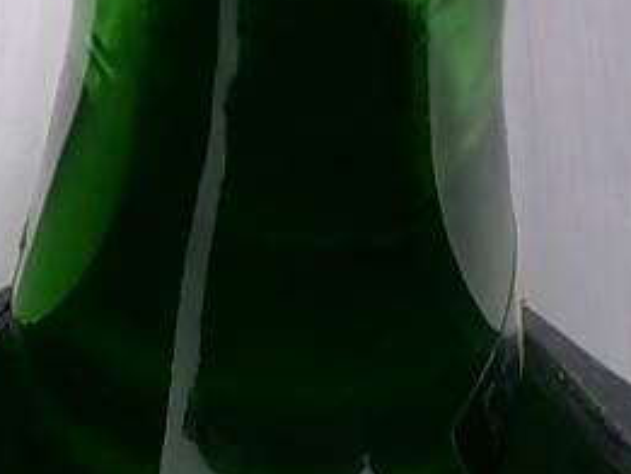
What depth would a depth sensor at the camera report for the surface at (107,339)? Close to 0.109 m.
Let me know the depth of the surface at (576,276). That's 0.223 m.
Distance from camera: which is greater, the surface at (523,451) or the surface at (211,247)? I'd go with the surface at (523,451).
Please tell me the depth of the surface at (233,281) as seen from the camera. That's 0.100 m.
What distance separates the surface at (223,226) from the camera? Depth: 0.097 m.
